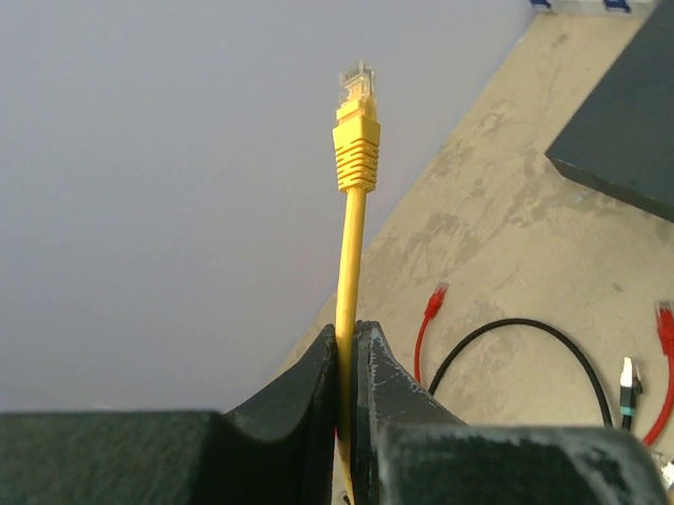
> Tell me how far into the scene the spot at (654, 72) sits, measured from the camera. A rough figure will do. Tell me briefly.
The spot at (654, 72) sits 38 centimetres from the camera.
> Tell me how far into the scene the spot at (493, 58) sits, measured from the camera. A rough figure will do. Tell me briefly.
The spot at (493, 58) sits 60 centimetres from the camera.
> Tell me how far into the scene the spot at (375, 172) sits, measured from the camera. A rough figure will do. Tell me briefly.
The spot at (375, 172) sits 13 centimetres from the camera.
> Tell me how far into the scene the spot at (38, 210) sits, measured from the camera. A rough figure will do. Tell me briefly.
The spot at (38, 210) sits 51 centimetres from the camera.
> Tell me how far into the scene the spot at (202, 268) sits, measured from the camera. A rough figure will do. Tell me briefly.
The spot at (202, 268) sits 60 centimetres from the camera.
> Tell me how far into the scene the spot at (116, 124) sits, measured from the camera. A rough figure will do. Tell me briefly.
The spot at (116, 124) sits 49 centimetres from the camera.
